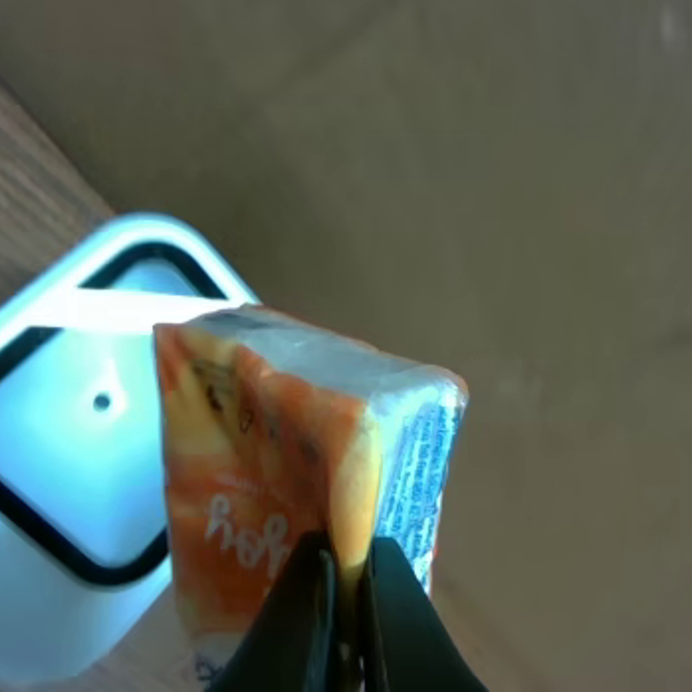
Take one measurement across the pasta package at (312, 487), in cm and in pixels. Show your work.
Physical span ≈ 4.7 cm
Edge pixels: (167, 497), (444, 479)
Span in pixels = √((444 − 167)² + (497 − 479)²) = 278 px
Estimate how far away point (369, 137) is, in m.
0.223
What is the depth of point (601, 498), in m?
0.284
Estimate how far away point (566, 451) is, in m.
0.275
